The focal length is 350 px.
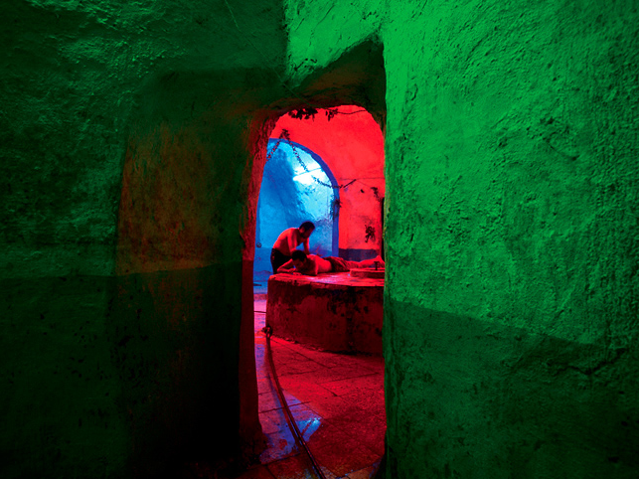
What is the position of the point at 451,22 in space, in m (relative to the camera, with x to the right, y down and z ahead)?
(0.45, -0.74, 1.19)

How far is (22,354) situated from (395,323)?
5.41ft

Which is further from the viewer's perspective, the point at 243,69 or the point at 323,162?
the point at 323,162

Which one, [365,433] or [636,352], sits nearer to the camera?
[636,352]

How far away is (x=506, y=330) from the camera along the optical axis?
101 centimetres

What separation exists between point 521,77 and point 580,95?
184 millimetres

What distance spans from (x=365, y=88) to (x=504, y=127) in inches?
47.3

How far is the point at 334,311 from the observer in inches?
191

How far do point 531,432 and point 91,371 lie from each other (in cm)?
182

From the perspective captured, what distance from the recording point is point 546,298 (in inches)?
36.4

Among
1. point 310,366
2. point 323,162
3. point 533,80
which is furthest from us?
point 323,162

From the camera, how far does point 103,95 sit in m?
1.70

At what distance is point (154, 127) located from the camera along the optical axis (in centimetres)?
195

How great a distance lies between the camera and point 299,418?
2.92 m

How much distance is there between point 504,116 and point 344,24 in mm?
1042

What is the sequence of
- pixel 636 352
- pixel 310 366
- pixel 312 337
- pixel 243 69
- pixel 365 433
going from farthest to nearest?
pixel 312 337 > pixel 310 366 > pixel 365 433 > pixel 243 69 > pixel 636 352

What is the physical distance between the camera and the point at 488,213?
1.07 metres

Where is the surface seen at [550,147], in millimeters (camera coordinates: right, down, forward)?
(619, -247, 931)

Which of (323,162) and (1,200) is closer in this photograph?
(1,200)

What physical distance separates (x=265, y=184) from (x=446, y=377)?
15.7m

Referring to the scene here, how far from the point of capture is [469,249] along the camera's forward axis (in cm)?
112

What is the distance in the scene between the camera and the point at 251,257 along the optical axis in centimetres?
276

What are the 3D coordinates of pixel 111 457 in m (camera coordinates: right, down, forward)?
(-1.01, 1.07, 1.74)
